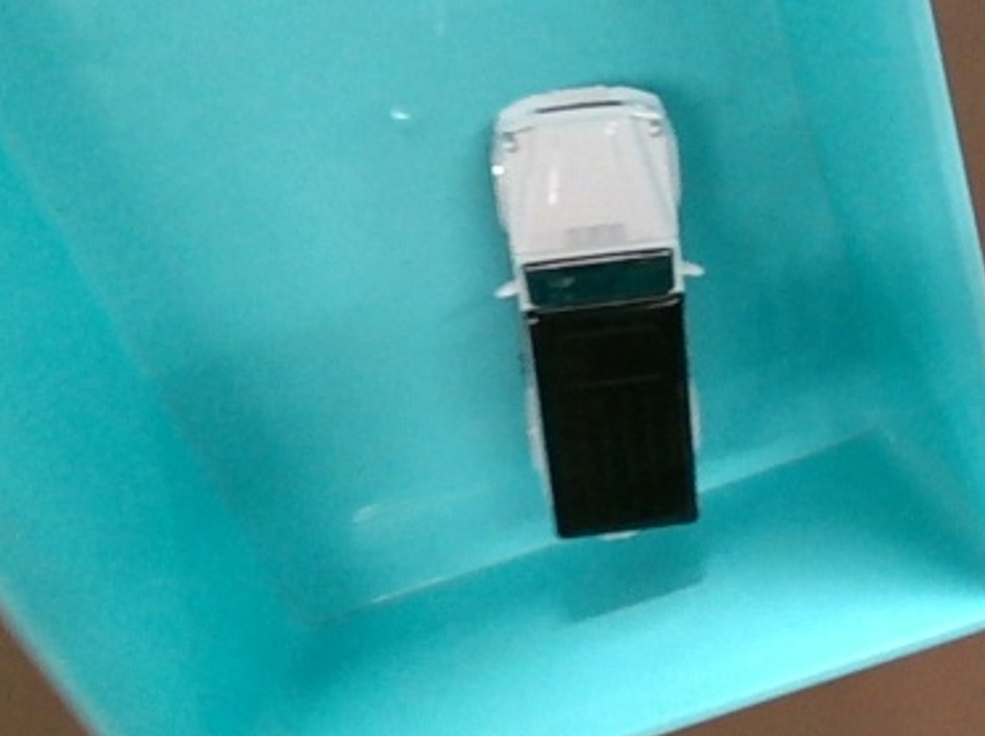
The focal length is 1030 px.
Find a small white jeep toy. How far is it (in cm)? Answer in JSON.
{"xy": [587, 154], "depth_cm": 28.0}
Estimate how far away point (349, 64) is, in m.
0.288
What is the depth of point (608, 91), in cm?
29.3
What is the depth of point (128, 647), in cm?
28.0
